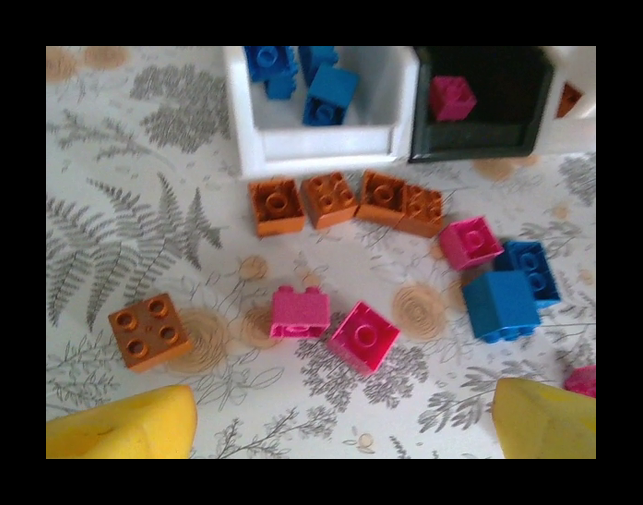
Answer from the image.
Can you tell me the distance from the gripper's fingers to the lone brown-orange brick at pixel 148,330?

5.5 inches.

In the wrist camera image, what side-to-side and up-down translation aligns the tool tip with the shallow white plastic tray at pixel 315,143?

0.7 inches to the left, 1.7 inches up.

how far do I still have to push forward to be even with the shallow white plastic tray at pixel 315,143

7.2 inches.

